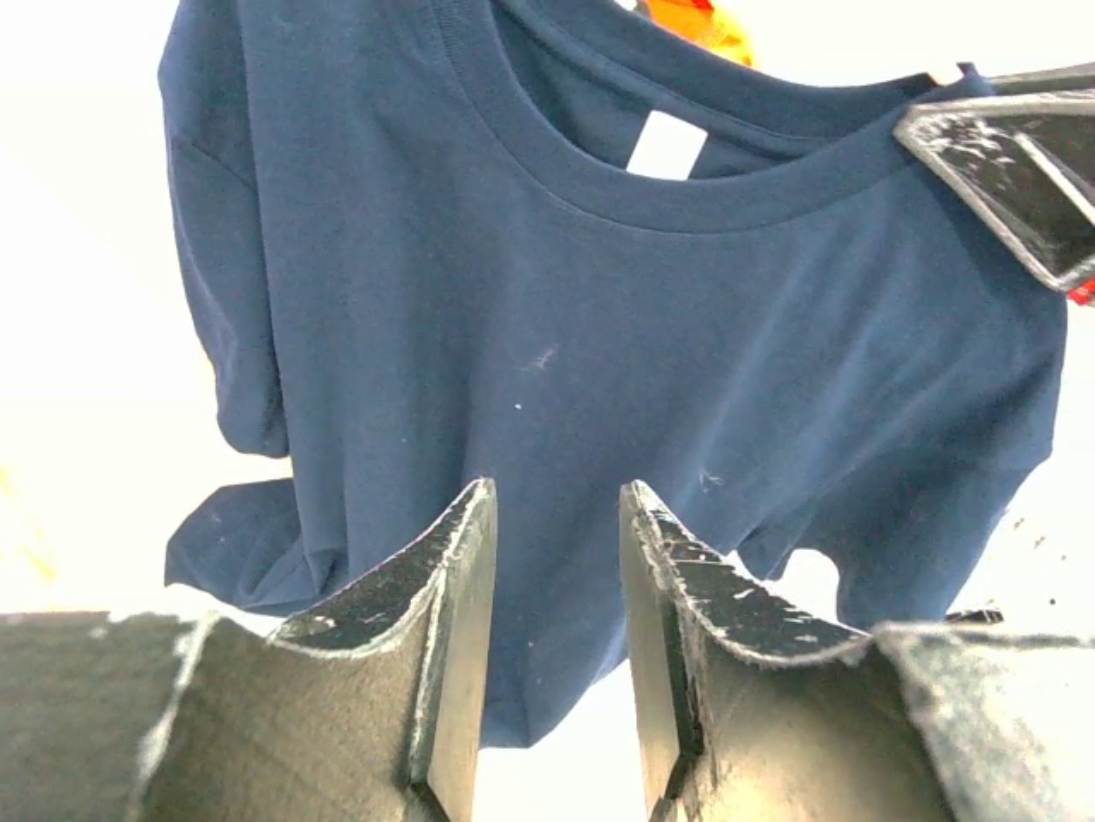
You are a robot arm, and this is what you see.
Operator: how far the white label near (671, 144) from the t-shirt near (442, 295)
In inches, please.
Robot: 5 inches.
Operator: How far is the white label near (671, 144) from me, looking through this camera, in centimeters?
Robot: 27 centimeters.
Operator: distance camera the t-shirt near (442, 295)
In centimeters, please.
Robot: 33 centimeters.
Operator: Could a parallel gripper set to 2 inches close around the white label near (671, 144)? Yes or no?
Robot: Yes.
